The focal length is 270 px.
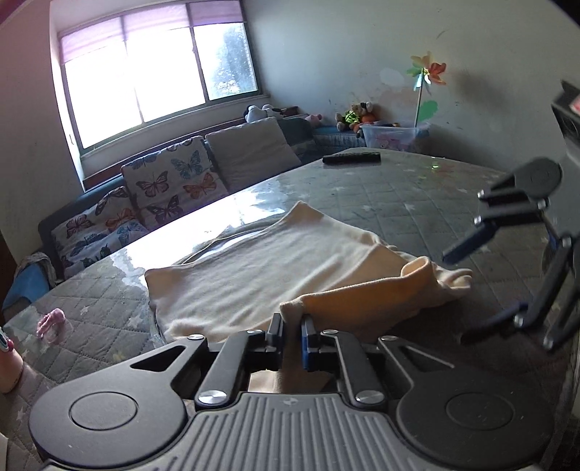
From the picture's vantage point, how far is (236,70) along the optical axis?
2467mm

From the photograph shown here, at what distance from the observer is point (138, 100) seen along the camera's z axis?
6.520 ft

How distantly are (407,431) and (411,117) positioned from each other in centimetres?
203.3

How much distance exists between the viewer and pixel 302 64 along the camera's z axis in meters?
2.084

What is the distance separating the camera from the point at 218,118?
2.423 meters

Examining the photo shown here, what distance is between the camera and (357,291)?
16.5 centimetres

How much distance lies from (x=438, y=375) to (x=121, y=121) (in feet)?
9.358

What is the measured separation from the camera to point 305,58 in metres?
2.017

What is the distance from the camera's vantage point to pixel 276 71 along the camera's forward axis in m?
2.381

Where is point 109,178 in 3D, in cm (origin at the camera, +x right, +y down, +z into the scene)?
(-139.1, -58.3, 164.6)

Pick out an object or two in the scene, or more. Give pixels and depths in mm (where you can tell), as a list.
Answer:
- worktop [417,196]: 444 mm
- remote [352,158]: 692 mm
- window [152,69]
- cream garment [261,275]: 328 mm
- sofa [170,181]: 1575 mm

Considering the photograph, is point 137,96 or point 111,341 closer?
point 111,341

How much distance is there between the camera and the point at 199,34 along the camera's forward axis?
2036 mm

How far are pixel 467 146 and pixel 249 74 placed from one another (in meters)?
2.445

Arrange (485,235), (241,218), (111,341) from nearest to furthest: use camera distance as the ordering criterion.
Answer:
(485,235) → (111,341) → (241,218)

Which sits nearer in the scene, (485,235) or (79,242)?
(485,235)

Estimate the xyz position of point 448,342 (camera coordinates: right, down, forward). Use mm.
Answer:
(133, 75, 194)

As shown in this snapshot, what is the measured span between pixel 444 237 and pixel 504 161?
1524 millimetres
